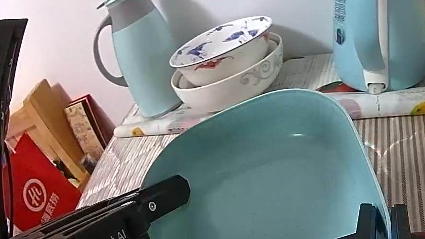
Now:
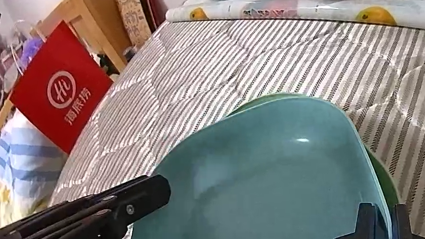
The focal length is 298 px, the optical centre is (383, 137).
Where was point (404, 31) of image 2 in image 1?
hidden
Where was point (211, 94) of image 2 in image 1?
hidden
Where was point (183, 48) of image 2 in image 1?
[132, 159]
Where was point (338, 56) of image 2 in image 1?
hidden
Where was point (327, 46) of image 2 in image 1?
hidden
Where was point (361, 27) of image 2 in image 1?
hidden
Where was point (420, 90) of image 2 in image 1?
hidden
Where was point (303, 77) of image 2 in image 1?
hidden
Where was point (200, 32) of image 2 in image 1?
[142, 145]
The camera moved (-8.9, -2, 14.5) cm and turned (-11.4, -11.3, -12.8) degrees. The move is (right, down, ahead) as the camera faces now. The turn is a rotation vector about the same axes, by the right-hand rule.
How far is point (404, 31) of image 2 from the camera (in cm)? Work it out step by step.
Same point in image 1: hidden, so can't triangulate
Estimated depth ≈ 26.4 cm
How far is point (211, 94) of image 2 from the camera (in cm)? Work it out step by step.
Same point in image 1: hidden, so can't triangulate
Estimated depth ≈ 24.4 cm
